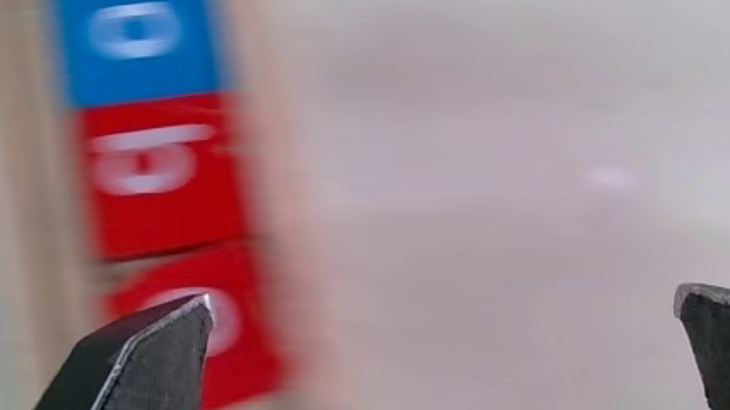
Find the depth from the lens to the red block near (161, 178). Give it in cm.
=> about 13.7 centimeters
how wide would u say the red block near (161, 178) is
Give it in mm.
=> about 30 millimeters
